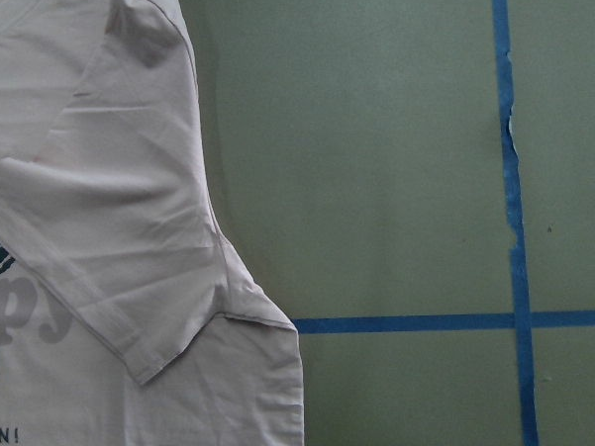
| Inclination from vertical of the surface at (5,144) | 88 degrees |
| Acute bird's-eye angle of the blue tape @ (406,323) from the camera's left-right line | 2 degrees |
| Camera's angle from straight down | 3 degrees |
